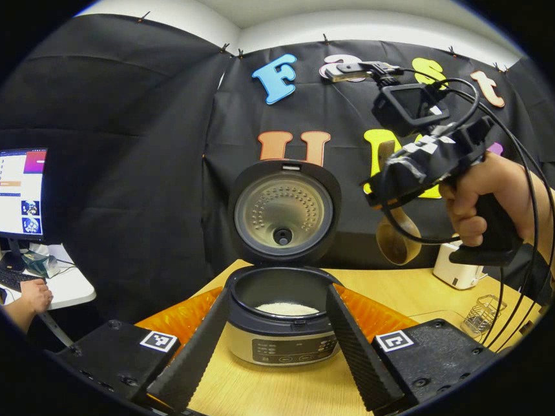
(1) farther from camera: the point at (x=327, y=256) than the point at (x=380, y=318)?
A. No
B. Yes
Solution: B. Yes
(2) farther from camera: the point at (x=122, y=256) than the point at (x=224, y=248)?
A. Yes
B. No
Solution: B. No
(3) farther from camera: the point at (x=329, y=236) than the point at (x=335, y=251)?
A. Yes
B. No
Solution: B. No
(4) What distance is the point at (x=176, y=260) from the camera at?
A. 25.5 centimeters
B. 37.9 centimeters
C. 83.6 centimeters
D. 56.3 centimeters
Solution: C. 83.6 centimeters
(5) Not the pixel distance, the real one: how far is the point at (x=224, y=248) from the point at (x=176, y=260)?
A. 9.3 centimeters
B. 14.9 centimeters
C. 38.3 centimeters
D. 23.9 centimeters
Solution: D. 23.9 centimeters
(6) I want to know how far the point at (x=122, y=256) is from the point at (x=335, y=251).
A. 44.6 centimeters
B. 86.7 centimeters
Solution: B. 86.7 centimeters
